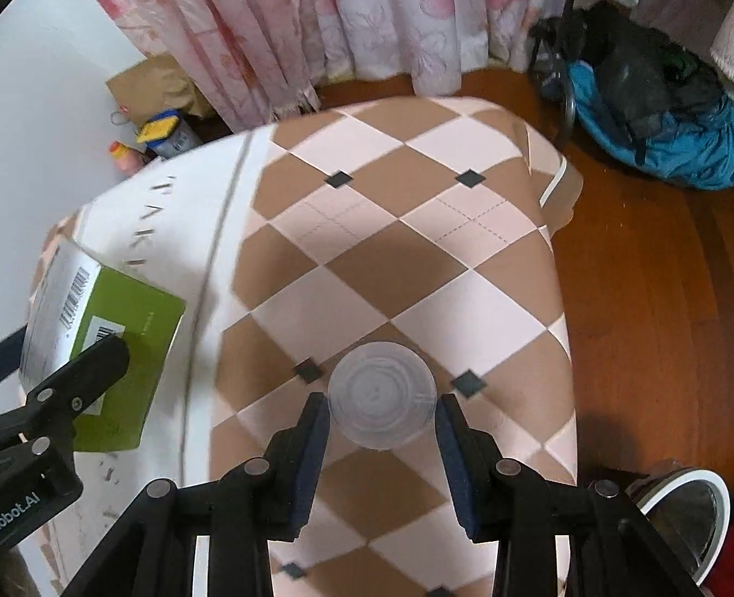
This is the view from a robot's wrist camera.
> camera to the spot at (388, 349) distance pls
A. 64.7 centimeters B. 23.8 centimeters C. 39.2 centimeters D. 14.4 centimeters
D
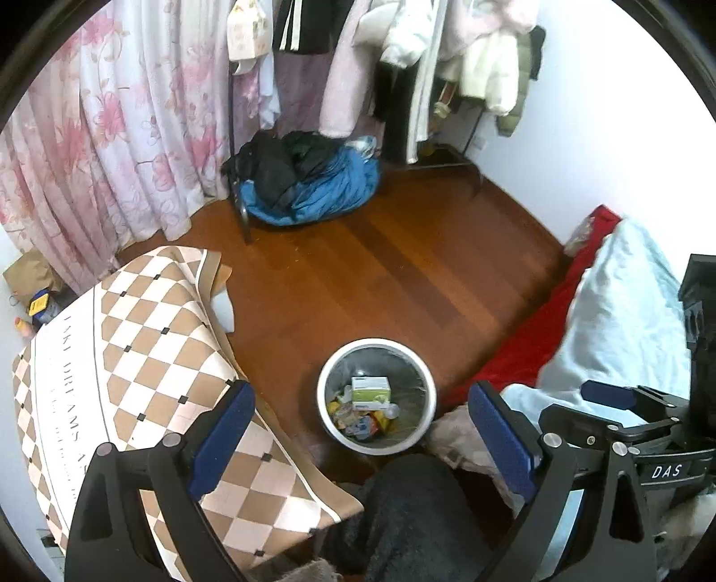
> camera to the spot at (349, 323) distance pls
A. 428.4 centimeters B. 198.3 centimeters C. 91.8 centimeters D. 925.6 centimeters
C
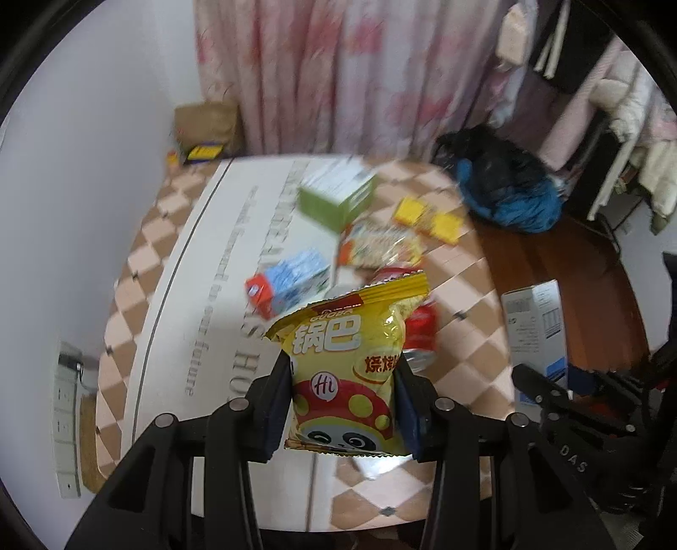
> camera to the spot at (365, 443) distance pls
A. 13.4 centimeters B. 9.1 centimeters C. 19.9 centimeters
B
